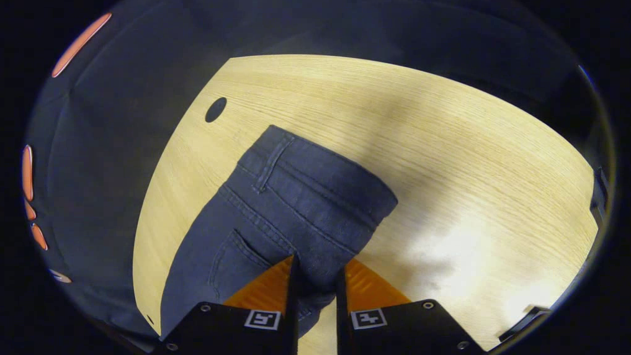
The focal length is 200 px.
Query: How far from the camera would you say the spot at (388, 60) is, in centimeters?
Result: 51.1
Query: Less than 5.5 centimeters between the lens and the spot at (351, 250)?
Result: no
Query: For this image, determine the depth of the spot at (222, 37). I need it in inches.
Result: 12.7
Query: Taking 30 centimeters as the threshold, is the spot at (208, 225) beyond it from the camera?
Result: no
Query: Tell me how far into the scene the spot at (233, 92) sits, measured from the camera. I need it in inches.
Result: 12.0
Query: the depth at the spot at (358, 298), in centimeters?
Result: 8.2
